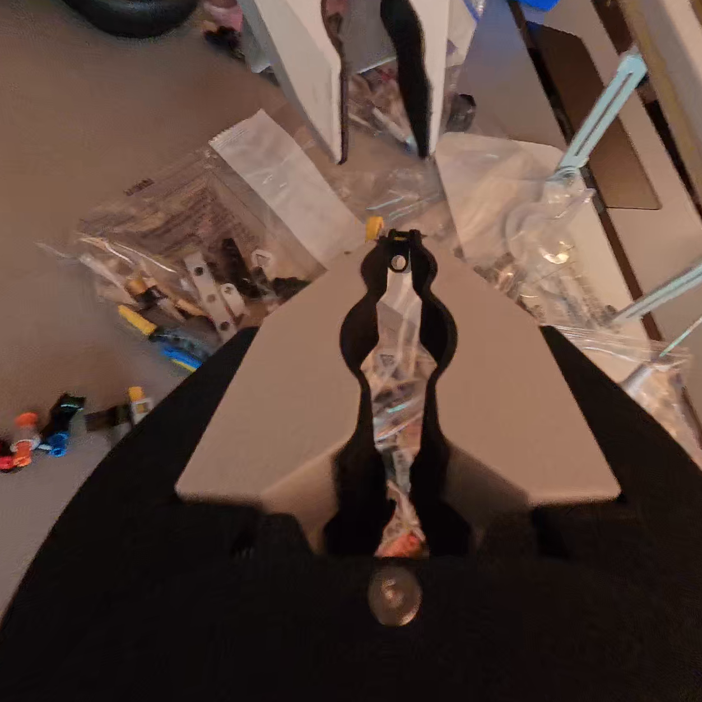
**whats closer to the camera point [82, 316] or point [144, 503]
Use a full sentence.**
In the comparison between point [82, 316] and point [144, 503], the closer to the camera is point [144, 503].

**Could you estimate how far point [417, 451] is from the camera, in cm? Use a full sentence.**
The depth of point [417, 451] is 25.5 centimeters.

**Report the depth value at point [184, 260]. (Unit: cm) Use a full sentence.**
Point [184, 260] lies at roughly 24.9 centimeters from the camera.

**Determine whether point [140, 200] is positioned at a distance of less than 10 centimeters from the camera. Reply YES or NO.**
NO

